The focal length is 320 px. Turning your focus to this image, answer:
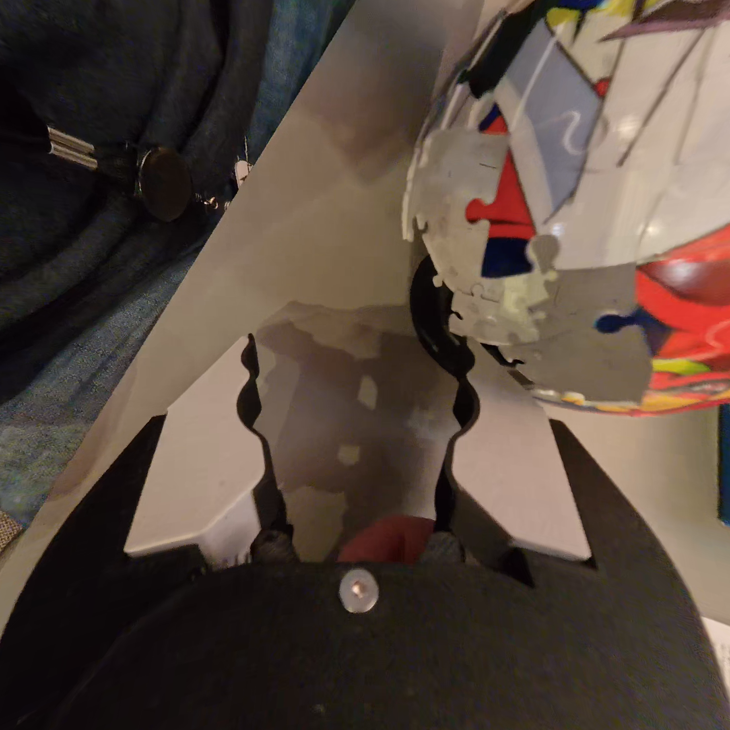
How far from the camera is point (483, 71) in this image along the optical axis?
0.072m

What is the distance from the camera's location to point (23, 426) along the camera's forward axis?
0.156m

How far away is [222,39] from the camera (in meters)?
0.177

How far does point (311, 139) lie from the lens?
194 millimetres

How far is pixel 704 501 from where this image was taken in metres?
0.158

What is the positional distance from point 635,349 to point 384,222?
14.6cm

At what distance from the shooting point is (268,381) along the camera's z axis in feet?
0.494

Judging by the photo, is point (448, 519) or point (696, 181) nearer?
point (696, 181)

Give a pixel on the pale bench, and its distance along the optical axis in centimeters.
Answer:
[305, 240], 17.4 centimeters

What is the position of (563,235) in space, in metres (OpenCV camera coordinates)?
(0.038, -0.025, 0.063)

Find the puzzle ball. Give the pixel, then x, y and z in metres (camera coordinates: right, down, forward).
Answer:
(597,169), at (0.040, -0.034, 0.057)

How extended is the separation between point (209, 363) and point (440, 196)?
0.121m

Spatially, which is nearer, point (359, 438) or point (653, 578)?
point (653, 578)

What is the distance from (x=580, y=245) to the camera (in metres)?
0.062

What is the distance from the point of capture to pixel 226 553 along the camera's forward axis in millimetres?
64

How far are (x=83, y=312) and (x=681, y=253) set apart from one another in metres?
0.213

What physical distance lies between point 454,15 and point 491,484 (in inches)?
13.03

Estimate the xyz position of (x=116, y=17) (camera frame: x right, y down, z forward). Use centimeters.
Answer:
(-9.2, -12.7, 11.7)
